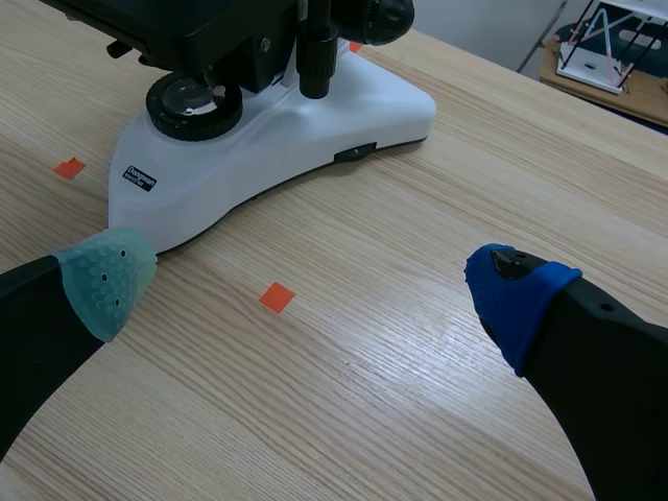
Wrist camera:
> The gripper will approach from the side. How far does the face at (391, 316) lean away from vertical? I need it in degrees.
90 degrees
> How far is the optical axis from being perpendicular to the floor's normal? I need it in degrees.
59 degrees
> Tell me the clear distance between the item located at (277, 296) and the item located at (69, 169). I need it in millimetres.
197 mm
